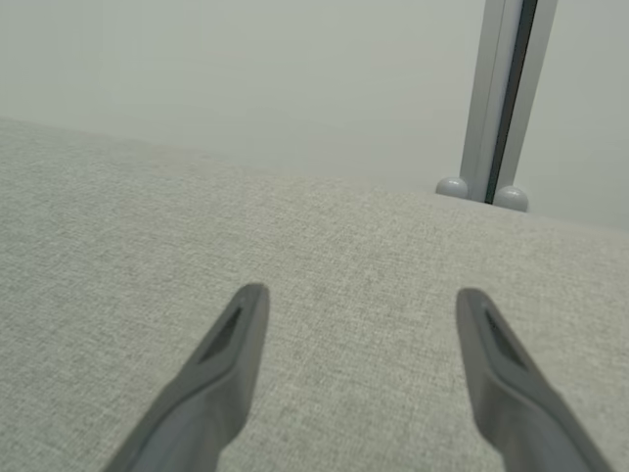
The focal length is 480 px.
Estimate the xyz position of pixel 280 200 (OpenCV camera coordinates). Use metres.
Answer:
(-0.020, -0.020, 0.279)

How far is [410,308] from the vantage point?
18.5 cm

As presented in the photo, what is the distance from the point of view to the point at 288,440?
136mm

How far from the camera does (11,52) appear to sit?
0.781m

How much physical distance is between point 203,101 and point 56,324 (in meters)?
0.525

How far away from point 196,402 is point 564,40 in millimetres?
494

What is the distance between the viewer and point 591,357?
160 millimetres

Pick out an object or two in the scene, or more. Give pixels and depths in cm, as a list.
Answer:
- grey post (513, 52): 47.5 cm

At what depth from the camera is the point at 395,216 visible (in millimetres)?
258

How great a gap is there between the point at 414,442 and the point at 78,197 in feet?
0.748

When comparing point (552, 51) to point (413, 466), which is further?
point (552, 51)

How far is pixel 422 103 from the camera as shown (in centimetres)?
52.8

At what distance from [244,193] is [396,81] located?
0.314 meters

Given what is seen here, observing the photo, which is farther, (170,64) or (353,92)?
(170,64)

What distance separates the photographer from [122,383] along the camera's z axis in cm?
15.8

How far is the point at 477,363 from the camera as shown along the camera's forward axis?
8.4cm

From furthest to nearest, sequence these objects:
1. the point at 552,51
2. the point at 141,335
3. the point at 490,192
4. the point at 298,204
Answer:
the point at 490,192 > the point at 552,51 > the point at 298,204 > the point at 141,335

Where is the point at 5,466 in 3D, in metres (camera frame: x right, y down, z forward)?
(-0.086, 0.064, 0.135)
